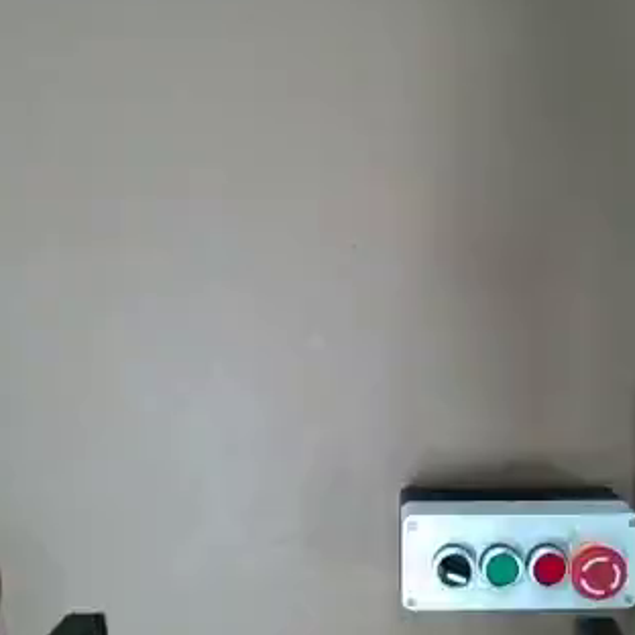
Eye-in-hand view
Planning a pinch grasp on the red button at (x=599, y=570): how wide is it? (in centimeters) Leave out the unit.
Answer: 3.8
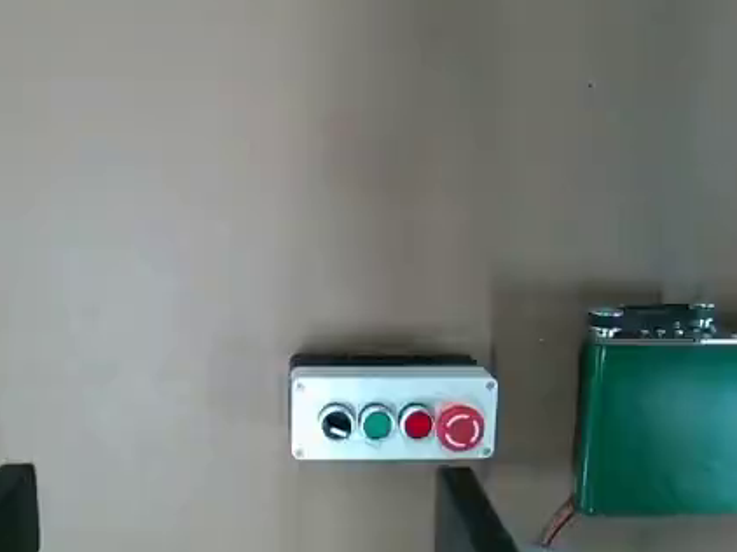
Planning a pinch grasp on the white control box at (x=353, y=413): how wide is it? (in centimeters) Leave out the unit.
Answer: 7.9
